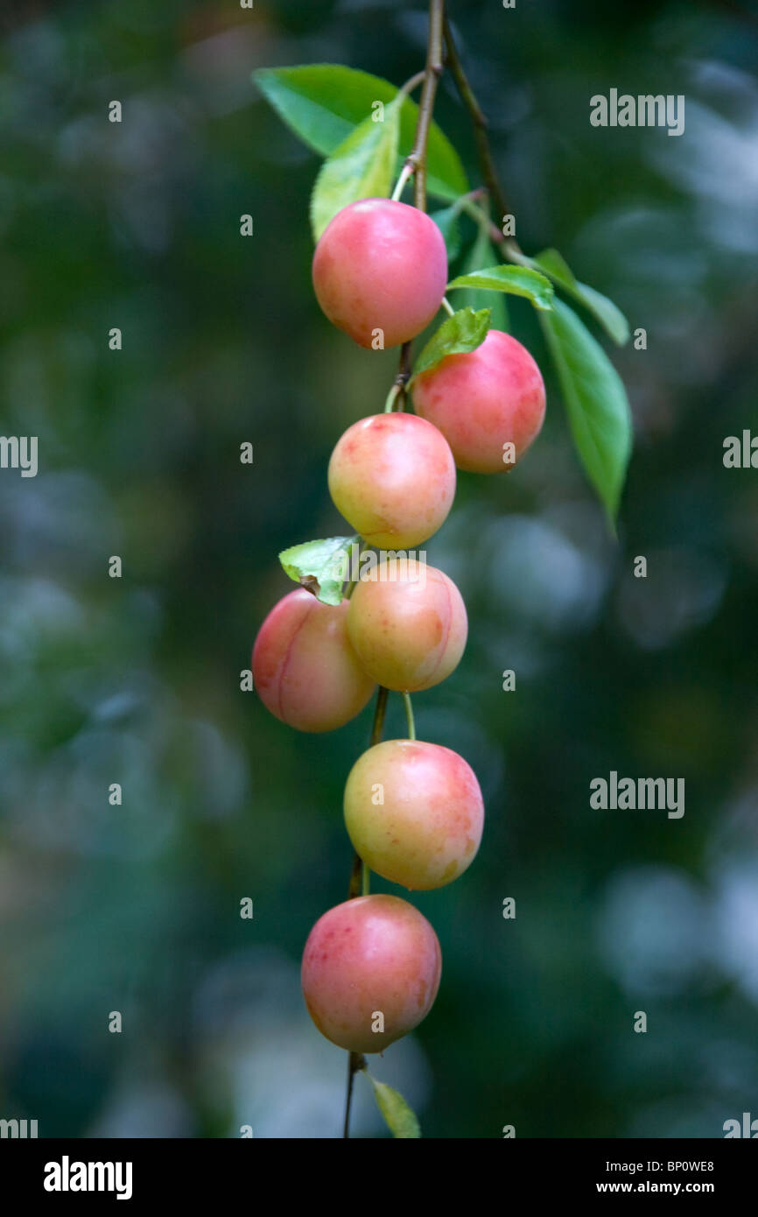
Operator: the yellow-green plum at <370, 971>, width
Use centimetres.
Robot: 2.8 centimeters
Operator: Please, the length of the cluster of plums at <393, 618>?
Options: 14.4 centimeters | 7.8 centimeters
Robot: 14.4 centimeters
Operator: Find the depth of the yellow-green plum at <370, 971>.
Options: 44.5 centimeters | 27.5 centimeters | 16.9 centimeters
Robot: 27.5 centimeters
